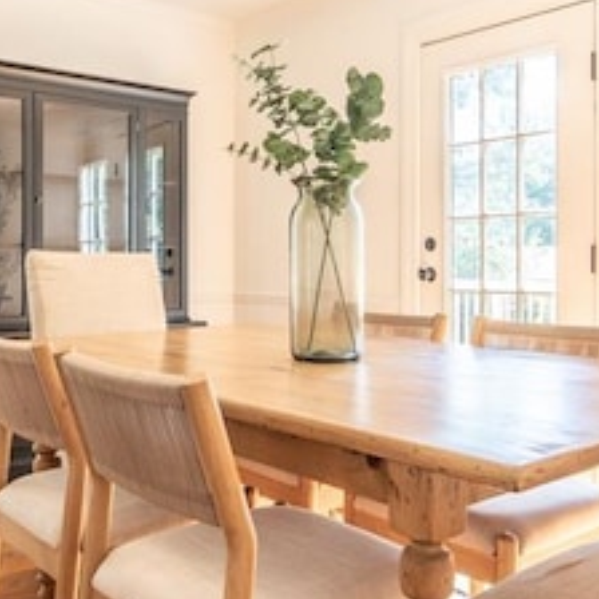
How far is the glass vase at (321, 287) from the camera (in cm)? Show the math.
Edge pixels: (312, 192), (312, 362)
Real span ≈ 37.5 cm
Span in pixels = 362 - 192 = 170 px
Focal length ≈ 760 px
Distance from the camera = focal length · real span / span in pixels = 760 · 37.5 / 170 = 167.6 cm
